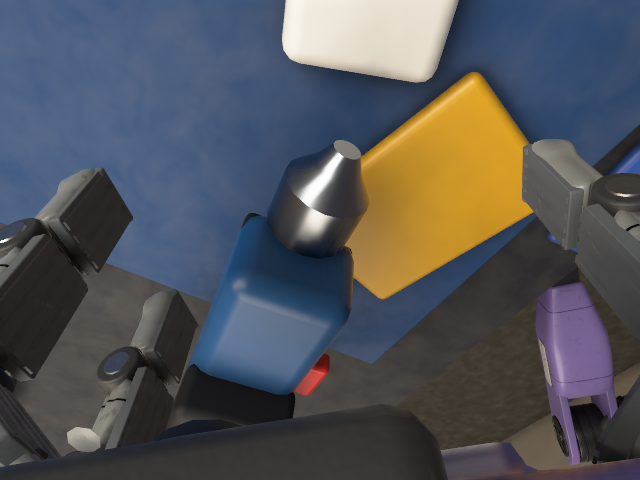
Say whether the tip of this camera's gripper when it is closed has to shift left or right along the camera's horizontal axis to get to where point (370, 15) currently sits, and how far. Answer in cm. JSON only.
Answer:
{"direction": "right", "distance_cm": 2.6}

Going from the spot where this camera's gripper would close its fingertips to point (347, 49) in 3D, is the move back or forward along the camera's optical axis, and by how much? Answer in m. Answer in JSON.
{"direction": "forward", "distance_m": 0.114}

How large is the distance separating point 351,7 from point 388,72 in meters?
0.04

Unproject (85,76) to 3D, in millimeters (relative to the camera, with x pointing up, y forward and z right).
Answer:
(112, 305, -160)

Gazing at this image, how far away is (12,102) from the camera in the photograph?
31.7cm

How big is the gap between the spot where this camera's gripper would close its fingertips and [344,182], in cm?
8.5

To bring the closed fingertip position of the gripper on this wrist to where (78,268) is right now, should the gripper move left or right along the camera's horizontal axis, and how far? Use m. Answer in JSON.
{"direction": "left", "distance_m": 0.072}

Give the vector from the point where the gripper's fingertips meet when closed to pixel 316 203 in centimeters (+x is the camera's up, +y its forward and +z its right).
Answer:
(1.1, 8.0, -0.5)

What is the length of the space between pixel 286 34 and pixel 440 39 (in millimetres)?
92

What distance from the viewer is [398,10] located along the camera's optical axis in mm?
254

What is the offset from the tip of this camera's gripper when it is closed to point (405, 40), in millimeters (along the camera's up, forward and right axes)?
(110, 110, 47)

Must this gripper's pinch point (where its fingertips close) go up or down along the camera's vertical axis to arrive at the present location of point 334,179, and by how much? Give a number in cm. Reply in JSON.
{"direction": "up", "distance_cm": 2.3}

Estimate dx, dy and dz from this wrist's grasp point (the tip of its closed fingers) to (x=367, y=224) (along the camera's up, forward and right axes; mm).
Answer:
(4, 209, 35)

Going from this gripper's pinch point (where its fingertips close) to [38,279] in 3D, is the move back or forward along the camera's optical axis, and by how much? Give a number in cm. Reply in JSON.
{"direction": "back", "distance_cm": 4.8}

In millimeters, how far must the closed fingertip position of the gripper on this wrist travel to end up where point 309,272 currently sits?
101

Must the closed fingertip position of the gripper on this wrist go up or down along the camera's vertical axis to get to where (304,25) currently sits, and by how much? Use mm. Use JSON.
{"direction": "up", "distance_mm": 116}

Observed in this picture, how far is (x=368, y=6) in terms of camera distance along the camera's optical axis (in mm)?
253

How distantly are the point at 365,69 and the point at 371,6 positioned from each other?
1.41 inches

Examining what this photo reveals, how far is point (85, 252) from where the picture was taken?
4.89 inches

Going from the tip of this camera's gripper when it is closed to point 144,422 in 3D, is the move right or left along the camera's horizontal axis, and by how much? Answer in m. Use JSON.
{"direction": "left", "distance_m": 0.056}
